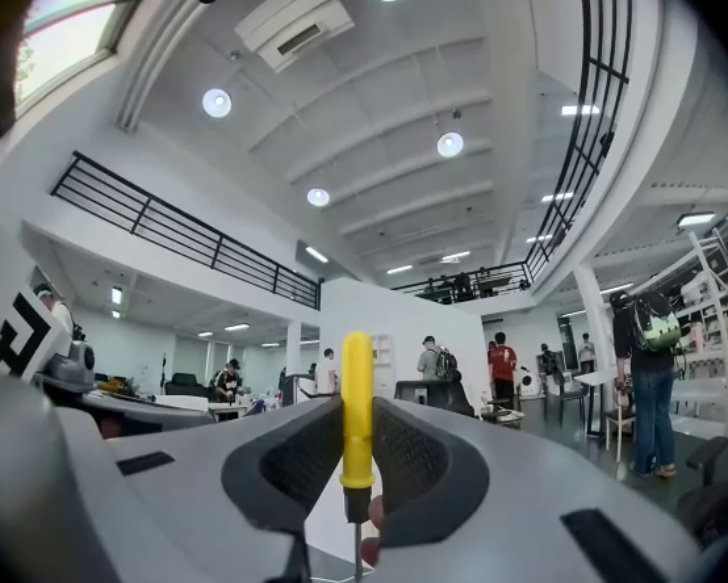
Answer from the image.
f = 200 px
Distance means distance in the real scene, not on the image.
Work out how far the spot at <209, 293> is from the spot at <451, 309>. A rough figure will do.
4.4 m.
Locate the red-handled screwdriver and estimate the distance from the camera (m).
I don't see a red-handled screwdriver.
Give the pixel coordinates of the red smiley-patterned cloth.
There isn't a red smiley-patterned cloth in this view.
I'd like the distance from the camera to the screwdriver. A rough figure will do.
0.1 m.
